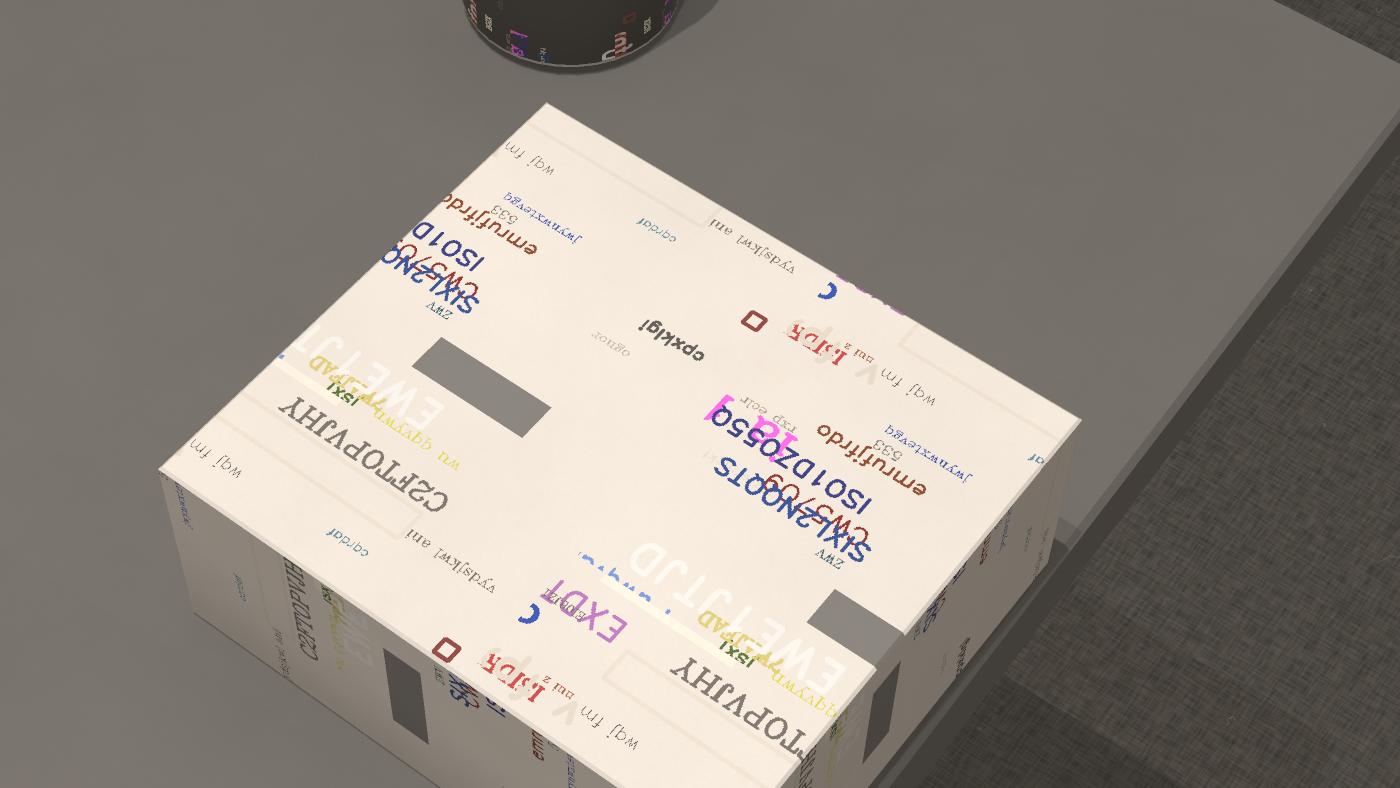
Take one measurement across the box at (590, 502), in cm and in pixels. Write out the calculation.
Real size ≈ 18.0 cm
Opposite edges: (303, 332), (933, 705)
Size in pixels = √((933 - 303)² + (705 - 332)²) = 732 px
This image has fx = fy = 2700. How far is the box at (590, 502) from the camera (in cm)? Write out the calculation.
Distance = focal length × real size / size in pixels = 2700 × 18.0 / 732 = 66.4 cm
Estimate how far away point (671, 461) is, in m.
0.64
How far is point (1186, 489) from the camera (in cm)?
165.8
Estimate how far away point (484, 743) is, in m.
0.62
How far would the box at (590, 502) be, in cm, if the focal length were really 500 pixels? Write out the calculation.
Distance = focal length × real size / size in pixels = 500 × 18.0 / 732 = 12.3 cm
